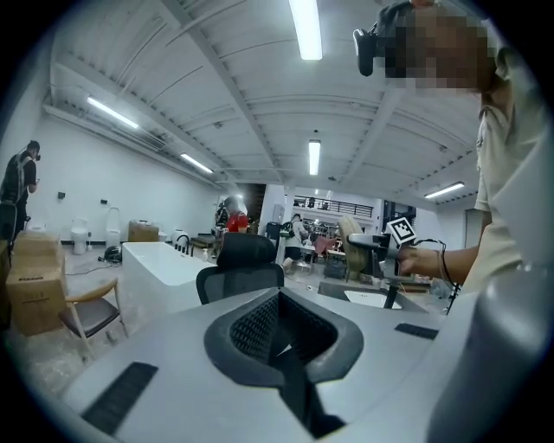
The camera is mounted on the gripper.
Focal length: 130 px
the spot at x=182, y=269 depth (from camera): 1.18 meters
farther object (the spot at x=258, y=139 | the spot at x=335, y=196): the spot at x=335, y=196
the spot at x=367, y=156 distance from viewpoint: 2.25 meters
farther from camera (the spot at x=312, y=209 vs the spot at x=191, y=292): the spot at x=312, y=209
